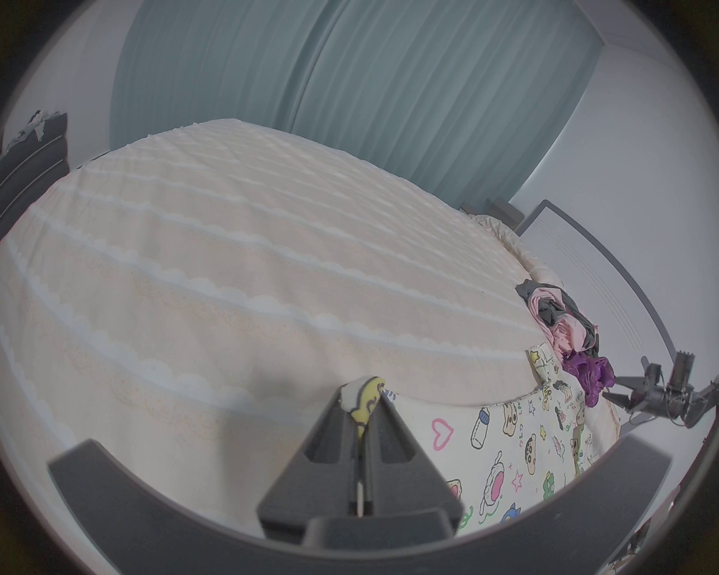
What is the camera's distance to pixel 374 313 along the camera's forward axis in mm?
200

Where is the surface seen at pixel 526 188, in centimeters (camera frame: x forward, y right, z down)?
(116.7, 138.7, -81.6)

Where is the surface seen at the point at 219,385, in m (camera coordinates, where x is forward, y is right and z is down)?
(0.099, -0.088, 0.062)

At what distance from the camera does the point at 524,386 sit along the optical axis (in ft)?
0.727

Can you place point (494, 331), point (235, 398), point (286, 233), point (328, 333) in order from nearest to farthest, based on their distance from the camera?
point (235, 398)
point (328, 333)
point (286, 233)
point (494, 331)

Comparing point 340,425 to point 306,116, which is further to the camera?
point 306,116

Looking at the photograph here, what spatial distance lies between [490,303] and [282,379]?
395 millimetres

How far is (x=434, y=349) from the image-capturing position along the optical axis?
0.657 ft

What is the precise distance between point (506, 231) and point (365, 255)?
1140 mm

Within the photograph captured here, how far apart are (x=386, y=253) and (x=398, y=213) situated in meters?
0.225

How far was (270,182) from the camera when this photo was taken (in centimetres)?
30.7

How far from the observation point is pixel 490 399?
0.181 m

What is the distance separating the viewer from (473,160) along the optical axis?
107.2 cm

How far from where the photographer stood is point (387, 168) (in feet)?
3.670

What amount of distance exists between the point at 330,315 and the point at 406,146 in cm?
127.4

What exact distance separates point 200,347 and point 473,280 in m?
0.460

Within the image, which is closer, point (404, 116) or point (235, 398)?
point (235, 398)

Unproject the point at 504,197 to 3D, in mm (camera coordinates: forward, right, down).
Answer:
(1322, 1258, -773)

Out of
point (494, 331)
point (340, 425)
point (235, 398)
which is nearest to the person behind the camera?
point (340, 425)

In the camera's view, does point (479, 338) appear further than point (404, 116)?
No

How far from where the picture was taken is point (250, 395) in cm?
10.5

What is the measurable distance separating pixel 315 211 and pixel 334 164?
36.9 cm

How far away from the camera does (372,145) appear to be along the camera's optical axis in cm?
101.0
